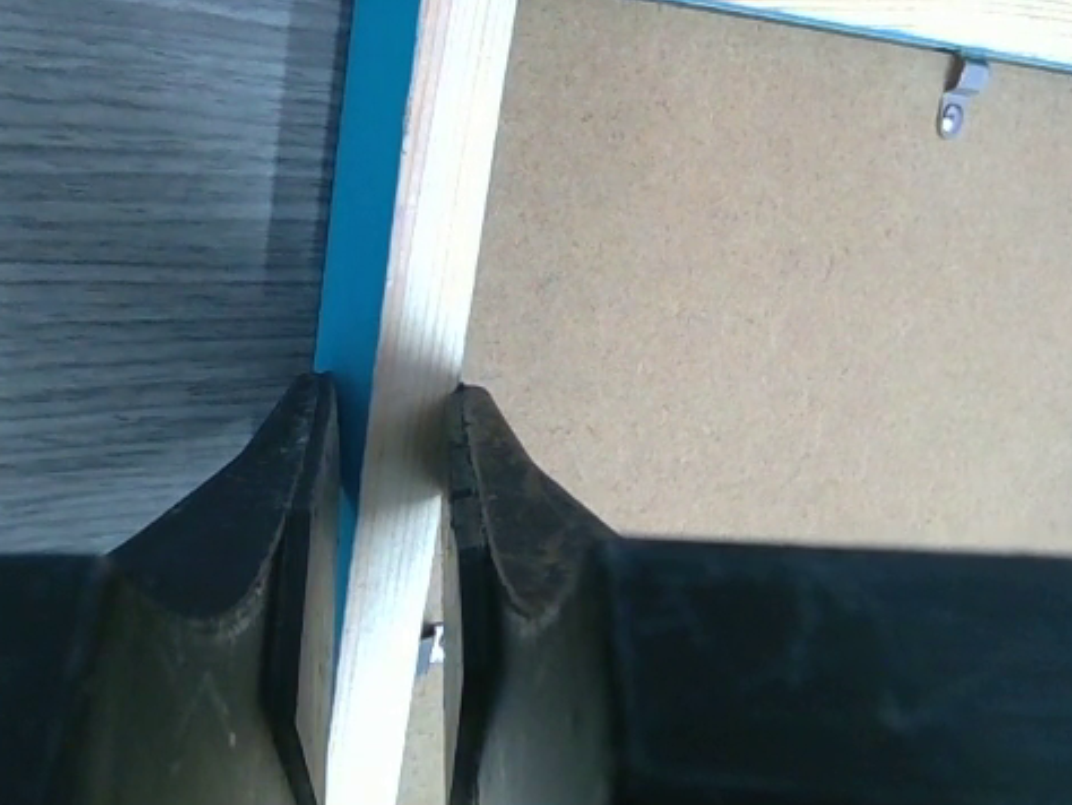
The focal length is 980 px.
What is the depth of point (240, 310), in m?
0.146
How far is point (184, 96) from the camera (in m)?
0.133
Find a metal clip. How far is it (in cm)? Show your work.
Location: (969, 68)
Edges: (946, 139), (977, 59)
Apparent span = √((977 − 946)² + (139 − 59)²) = 86 px
Physical span ≈ 1.6 cm
Distance from the camera = focal length × physical span / apparent span = 980 × 1.6 / 86 = 18.2 cm
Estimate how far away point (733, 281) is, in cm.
17.9
